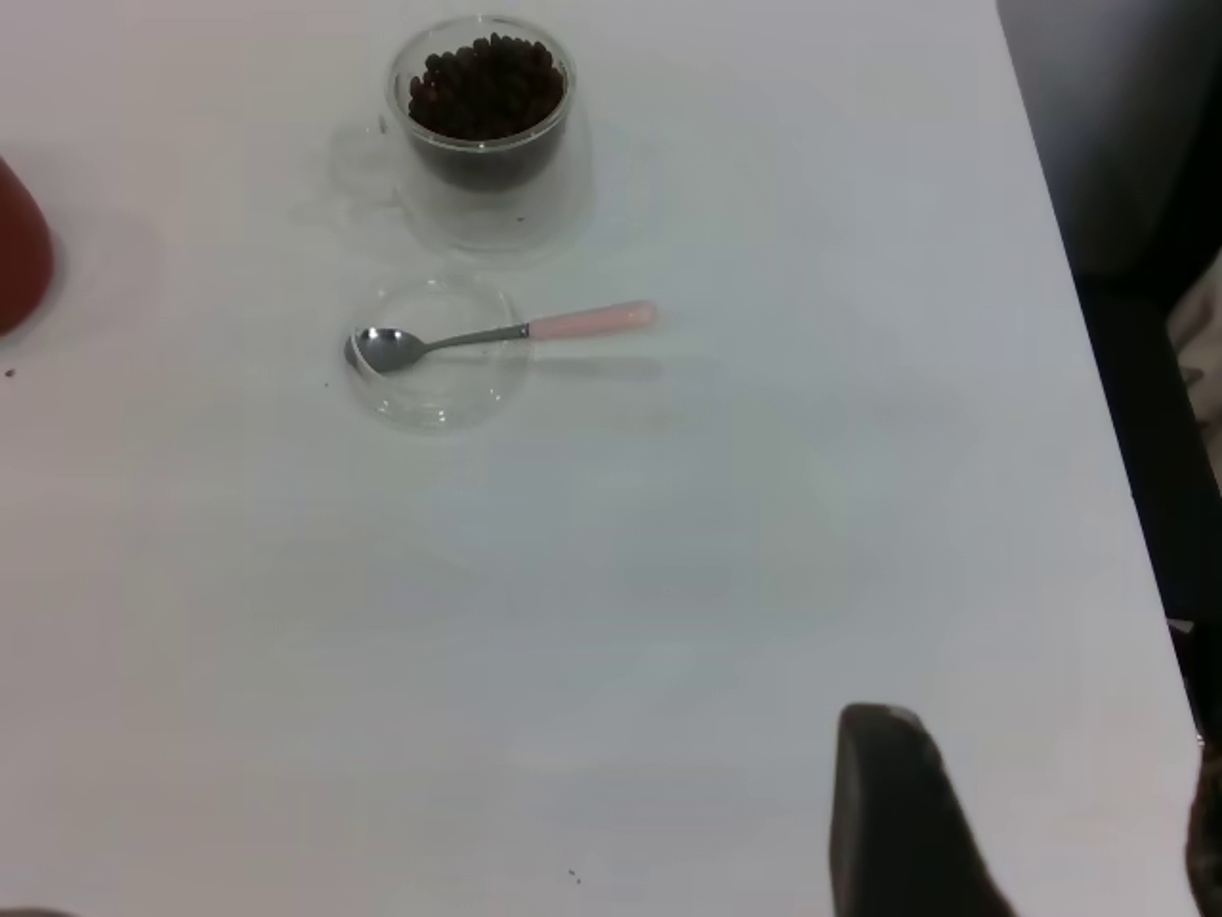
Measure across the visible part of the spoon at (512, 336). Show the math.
Actual size: about 14.0 cm
Endpoints: (360, 352), (651, 323)
Apparent size = sqrt((651 - 360)^2 + (352 - 323)^2) = 292 px
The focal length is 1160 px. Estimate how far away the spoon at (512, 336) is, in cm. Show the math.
Distance = focal length * actual size / apparent size = 1160 * 14.0 / 292 = 55.6 cm
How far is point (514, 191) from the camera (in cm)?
55.9
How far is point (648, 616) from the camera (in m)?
0.49
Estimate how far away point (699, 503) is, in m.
0.52
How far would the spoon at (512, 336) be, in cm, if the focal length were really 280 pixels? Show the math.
Distance = focal length * actual size / apparent size = 280 * 14.0 / 292 = 13.4 cm
